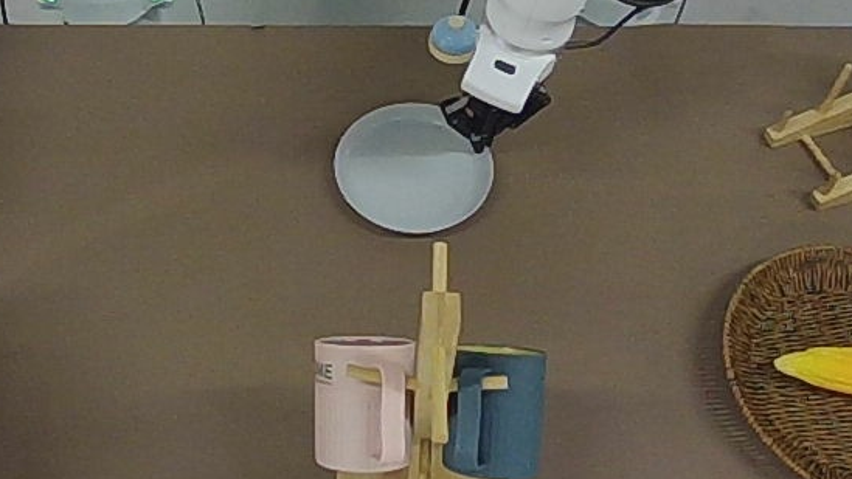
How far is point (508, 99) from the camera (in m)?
0.91
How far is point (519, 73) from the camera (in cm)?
91.9
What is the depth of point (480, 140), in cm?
110.0
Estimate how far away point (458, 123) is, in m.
1.04
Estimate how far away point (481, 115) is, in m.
1.05
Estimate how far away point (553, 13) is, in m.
0.87
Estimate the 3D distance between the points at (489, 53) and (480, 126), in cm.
15.4
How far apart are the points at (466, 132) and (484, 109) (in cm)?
4.2
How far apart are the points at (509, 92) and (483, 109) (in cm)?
12.3
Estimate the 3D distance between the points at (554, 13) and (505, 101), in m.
0.10
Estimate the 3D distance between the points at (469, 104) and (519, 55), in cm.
11.6
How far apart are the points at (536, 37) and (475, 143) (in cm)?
22.8
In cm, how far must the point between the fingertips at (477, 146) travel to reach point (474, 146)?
2.0
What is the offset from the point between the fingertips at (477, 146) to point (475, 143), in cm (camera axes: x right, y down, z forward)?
-0.4, -0.2, -2.2
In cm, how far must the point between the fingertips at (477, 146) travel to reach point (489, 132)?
3.9
